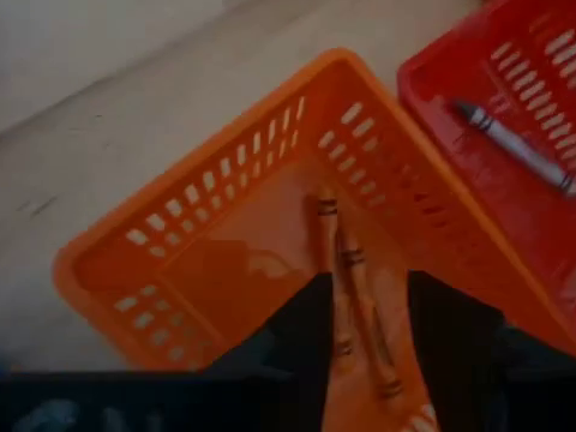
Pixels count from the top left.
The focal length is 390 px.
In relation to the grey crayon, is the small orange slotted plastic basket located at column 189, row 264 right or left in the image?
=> Left
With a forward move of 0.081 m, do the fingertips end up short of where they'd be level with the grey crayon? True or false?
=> True
